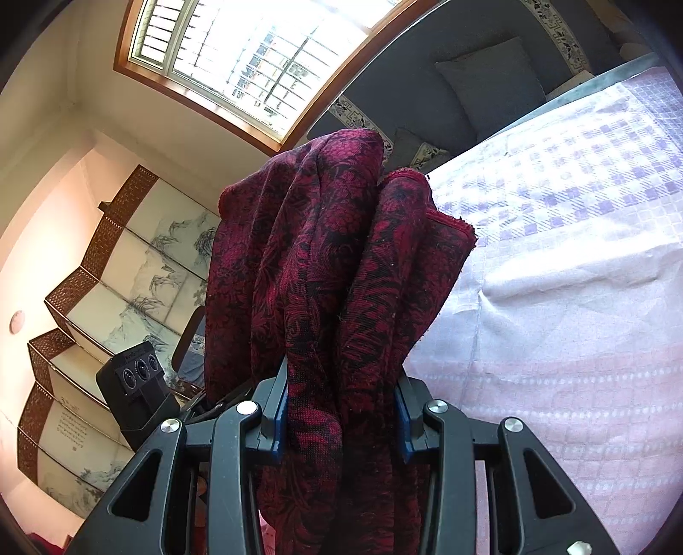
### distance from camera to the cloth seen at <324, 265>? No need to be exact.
approximately 0.09 meters

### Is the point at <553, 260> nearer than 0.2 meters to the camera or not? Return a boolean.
true

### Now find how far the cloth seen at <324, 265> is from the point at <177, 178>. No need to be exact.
approximately 2.40 meters

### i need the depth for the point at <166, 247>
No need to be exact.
approximately 1.79 meters

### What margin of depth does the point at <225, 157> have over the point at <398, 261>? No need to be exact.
approximately 1.53 meters

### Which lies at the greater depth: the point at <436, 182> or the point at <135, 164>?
the point at <135, 164>

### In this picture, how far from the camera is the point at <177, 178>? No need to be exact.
approximately 1.80 meters

